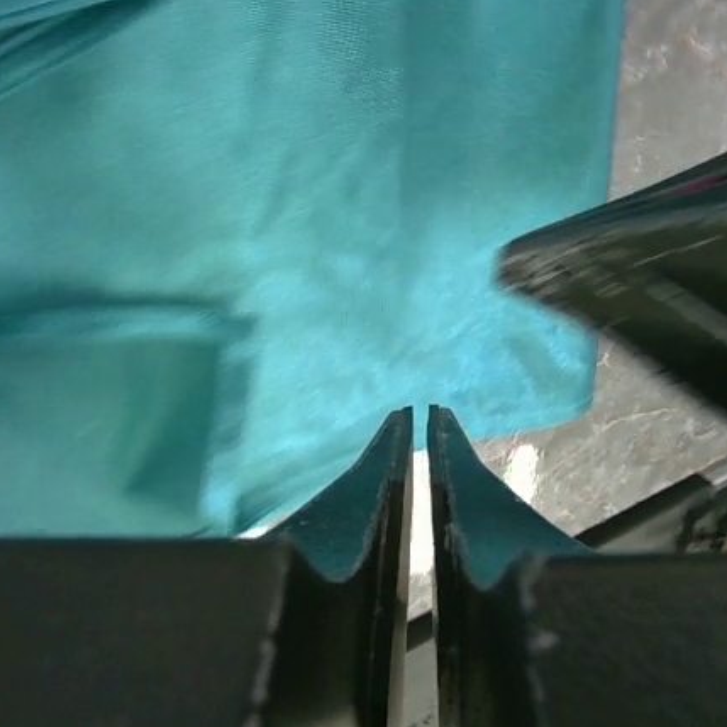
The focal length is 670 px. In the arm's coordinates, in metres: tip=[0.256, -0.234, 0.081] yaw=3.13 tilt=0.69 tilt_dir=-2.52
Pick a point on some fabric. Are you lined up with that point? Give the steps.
Fabric: pixel (260, 151)
Spot straight below the gripper: (288, 308)
Error right in the image: about -0.004 m
Error up in the image: about 0.048 m
Image right, in the arm's axes = (cos(yaw), sin(yaw)) = (cos(3.13), sin(3.13)) = (-1.000, 0.012)
Image up, in the arm's axes = (-sin(yaw), cos(yaw)) = (-0.012, -1.000)
Move = error right * image right + error up * image up = -0.004 * (-1.000, 0.012) + 0.048 * (-0.012, -1.000) = (0.003, -0.048) m
New position = tip + move = (0.256, -0.234) + (0.003, -0.048) = (0.259, -0.282) m
Length of the move = sqrt(0.003^2 + (-0.048)^2) = 0.048 m
Lined up (within 0.02 m)? 0.048 >= 0.02, so no
